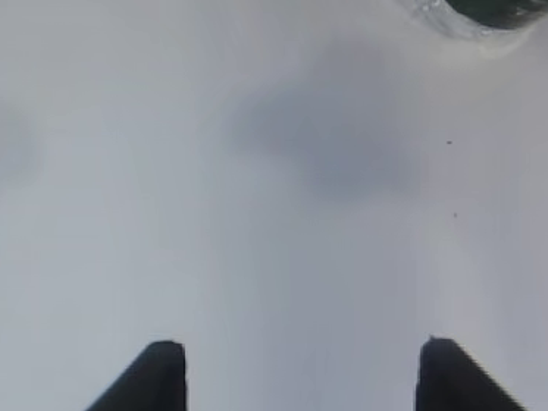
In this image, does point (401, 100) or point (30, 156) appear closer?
point (30, 156)

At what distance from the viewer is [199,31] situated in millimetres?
298

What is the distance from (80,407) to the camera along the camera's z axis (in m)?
0.284

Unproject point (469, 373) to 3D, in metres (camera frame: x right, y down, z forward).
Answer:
(0.028, 0.024, 0.104)

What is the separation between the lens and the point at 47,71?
0.288 m

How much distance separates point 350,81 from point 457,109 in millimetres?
49

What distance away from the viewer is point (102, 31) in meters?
0.292

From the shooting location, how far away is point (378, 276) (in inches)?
12.02

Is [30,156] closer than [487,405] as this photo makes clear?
No

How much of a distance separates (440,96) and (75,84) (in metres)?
0.153

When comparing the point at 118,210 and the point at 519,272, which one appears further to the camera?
the point at 519,272

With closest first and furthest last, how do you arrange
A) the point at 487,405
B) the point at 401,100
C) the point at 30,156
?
the point at 487,405 < the point at 30,156 < the point at 401,100

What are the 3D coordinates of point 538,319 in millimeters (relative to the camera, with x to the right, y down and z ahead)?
(116, 50, 316)

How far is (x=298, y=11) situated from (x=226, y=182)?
7.9 cm

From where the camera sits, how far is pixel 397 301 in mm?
306

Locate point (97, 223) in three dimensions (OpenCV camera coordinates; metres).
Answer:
(-0.070, 0.007, 0.288)

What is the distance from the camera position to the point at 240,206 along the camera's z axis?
0.976 feet

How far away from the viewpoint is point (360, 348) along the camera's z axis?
30.3 cm

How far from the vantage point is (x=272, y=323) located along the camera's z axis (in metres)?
0.297

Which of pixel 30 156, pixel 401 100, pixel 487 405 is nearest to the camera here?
pixel 487 405

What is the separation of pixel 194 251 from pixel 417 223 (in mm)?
96

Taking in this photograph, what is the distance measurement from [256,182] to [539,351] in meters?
0.145

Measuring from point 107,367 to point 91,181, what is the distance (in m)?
0.074
